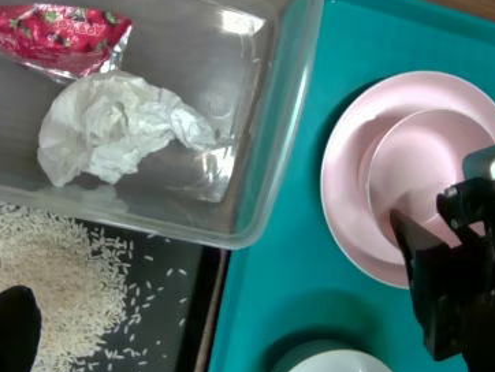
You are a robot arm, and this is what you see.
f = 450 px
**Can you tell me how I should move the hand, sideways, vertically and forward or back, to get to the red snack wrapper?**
0.141 meters to the left, 0.005 meters up, 0.259 meters forward

